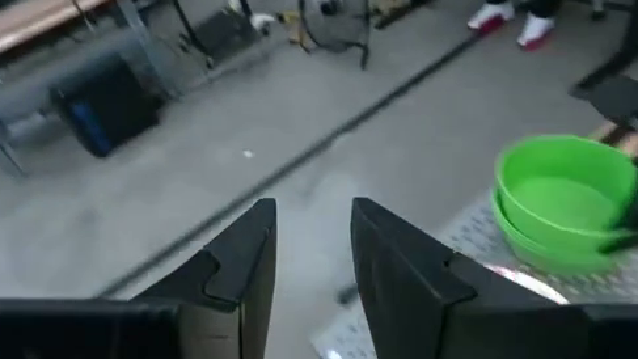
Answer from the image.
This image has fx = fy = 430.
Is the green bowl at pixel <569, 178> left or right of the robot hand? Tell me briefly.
Should be right.
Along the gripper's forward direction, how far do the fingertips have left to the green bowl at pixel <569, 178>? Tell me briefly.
Still 29.5 centimeters.
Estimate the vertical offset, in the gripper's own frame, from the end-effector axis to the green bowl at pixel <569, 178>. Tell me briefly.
Shift 12.1 centimeters down.
